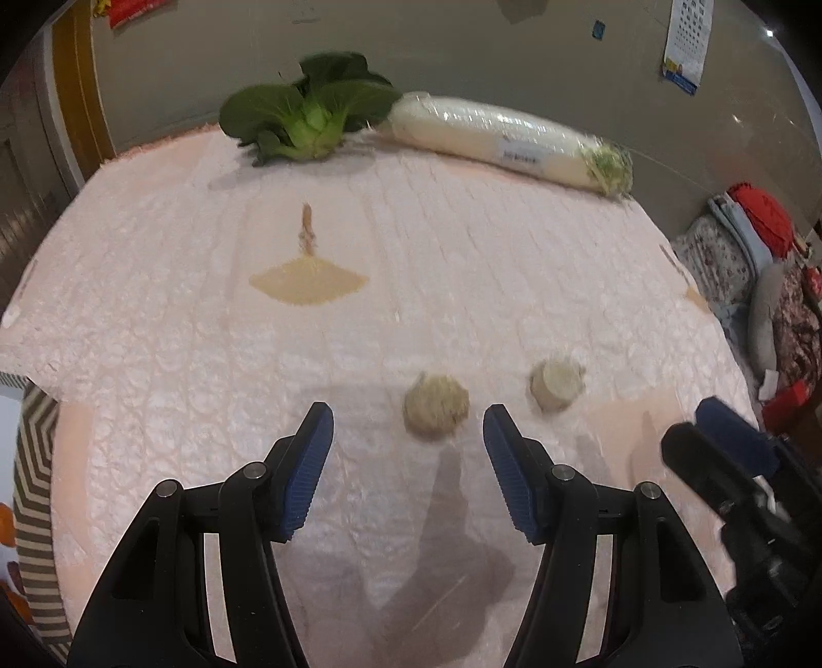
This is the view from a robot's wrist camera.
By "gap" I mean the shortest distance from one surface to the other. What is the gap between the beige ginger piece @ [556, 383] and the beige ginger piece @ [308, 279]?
11 cm.
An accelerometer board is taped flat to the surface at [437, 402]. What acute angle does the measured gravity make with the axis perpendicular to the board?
8°.
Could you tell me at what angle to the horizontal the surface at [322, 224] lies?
0°.
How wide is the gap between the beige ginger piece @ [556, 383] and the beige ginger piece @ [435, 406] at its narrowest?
4 cm.
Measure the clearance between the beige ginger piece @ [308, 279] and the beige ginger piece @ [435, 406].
7 cm.
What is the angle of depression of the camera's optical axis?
57°.
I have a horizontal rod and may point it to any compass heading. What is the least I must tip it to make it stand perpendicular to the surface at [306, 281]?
89°.
